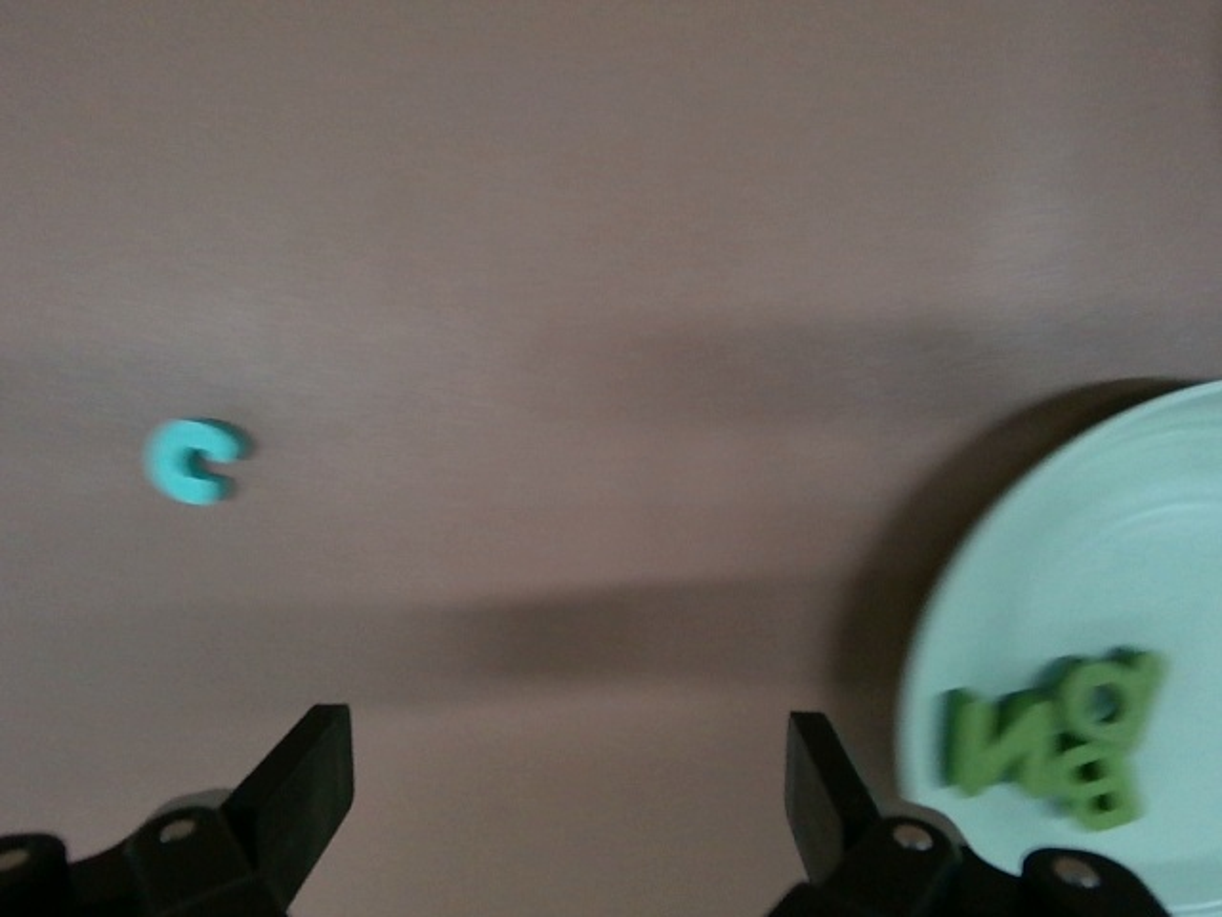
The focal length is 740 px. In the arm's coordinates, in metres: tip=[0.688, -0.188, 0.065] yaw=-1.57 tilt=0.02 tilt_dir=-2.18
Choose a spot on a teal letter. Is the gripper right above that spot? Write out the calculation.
Teal letter: pixel (193, 463)
Where the gripper would land: (580, 645)
Error right in the image ≈ -0.114 m
Error up in the image ≈ 0.060 m
Image right, in the arm's axes = (cos(yaw), sin(yaw)) = (cos(-1.57), sin(-1.57)) = (0.001, -1.000)
Image up, in the arm's axes = (-sin(yaw), cos(yaw)) = (1.000, 0.001)
Move = error right · image right + error up · image up = -0.114 · (0.001, -1.000) + 0.060 · (1.000, 0.001) = (0.060, 0.114) m
New position = tip + move = (0.688, -0.188) + (0.060, 0.114) = (0.748, -0.074) m
Length of the move = √(0.060² + 0.114²) = 0.129 m
Lined up (within 0.02 m)? 0.129 ≥ 0.02, so no
